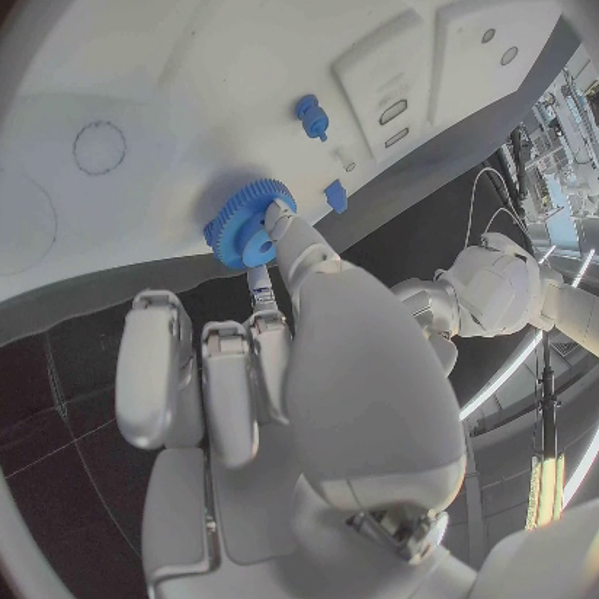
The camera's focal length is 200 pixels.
How far away does point (252, 146) sit from the point where this was shot?
1: 10.6 centimetres
2: 6.5 centimetres

1: 10.6 centimetres

is point (137, 262) further away than 20 centimetres from cam
1: Yes
2: No

2: No

What distance separates point (236, 89) from the camera?
1: 11.4 centimetres
2: 18.9 centimetres
3: 6.8 centimetres
4: 31.4 centimetres

3: 6.8 centimetres

How far away does point (308, 143) sit from the point where this was shot?
1: 5.0 centimetres
2: 20.3 centimetres
3: 12.8 centimetres
4: 8.0 centimetres

3: 12.8 centimetres

Is point (144, 274) nearer to the camera than point (481, 365), or the other way round?
1: point (481, 365)
2: point (144, 274)

2: point (144, 274)

Q: distance between point (451, 112) and point (137, 262)?
1: 32.1 centimetres
2: 92.0 centimetres
3: 155.7 centimetres
4: 54.3 centimetres

1: 32.1 centimetres

